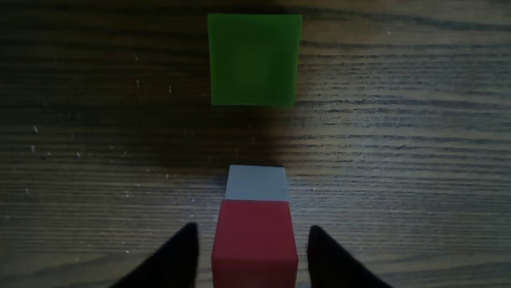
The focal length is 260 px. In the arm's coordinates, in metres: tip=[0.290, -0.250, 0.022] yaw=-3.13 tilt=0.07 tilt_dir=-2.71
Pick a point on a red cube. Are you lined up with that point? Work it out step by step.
Red cube: at (255, 245)
Where the gripper would land: (250, 188)
Offset right in the picture ≈ 0.001 m
Offset up in the picture ≈ 0.012 m, after correcting for the viewing angle (in raw pixels, the point is below the landing spot)
Picture right, in the arm's axes = (cos(yaw), sin(yaw)) = (cos(-3.13), sin(-3.13)) = (-1.000, -0.012)
Picture up, in the arm's axes = (-sin(yaw), cos(yaw)) = (0.012, -1.000)
Move = offset right × picture right + offset up × picture up = 0.001 × (-1.000, -0.012) + 0.012 × (0.012, -1.000) = (-0.001, -0.012) m
New position = tip + move = (0.290, -0.250) + (-0.001, -0.012) = (0.289, -0.262) m
Distance to move = √((-0.001)² + (-0.012)²) = 0.012 m
Lined up (within 0.02 m)? 0.012 < 0.02, so yes
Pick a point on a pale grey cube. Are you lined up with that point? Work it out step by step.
Pale grey cube: at (256, 183)
Where the gripper would land: (250, 188)
Offset right in the picture ≈ 0.003 m
Offset up in the picture ≈ 0.012 m
Picture right, in the arm's axes = (cos(yaw), sin(yaw)) = (cos(-3.13), sin(-3.13)) = (-1.000, -0.012)
Picture up, in the arm's axes = (-sin(yaw), cos(yaw)) = (0.012, -1.000)
Move = offset right × picture right + offset up × picture up = 0.003 × (-1.000, -0.012) + 0.012 × (0.012, -1.000) = (-0.003, -0.012) m
New position = tip + move = (0.290, -0.250) + (-0.003, -0.012) = (0.287, -0.262) m
Distance to move = √((-0.003)² + (-0.012)²) = 0.012 m
Lined up (within 0.02 m)? 0.012 < 0.02, so yes
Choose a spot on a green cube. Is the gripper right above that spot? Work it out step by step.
Green cube: at (254, 58)
Where the gripper would land: (250, 188)
Offset right in the picture ≈ 0.003 m
Offset up in the picture ≈ 0.063 m
Picture right, in the arm's axes = (cos(yaw), sin(yaw)) = (cos(-3.13), sin(-3.13)) = (-1.000, -0.012)
Picture up, in the arm's axes = (-sin(yaw), cos(yaw)) = (0.012, -1.000)
Move = offset right × picture right + offset up × picture up = 0.003 × (-1.000, -0.012) + 0.063 × (0.012, -1.000) = (-0.002, -0.063) m
New position = tip + move = (0.290, -0.250) + (-0.002, -0.063) = (0.288, -0.313) m
Distance to move = √((-0.002)² + (-0.063)²) = 0.063 m
Lined up (within 0.02 m)? 0.063 ≥ 0.02, so no
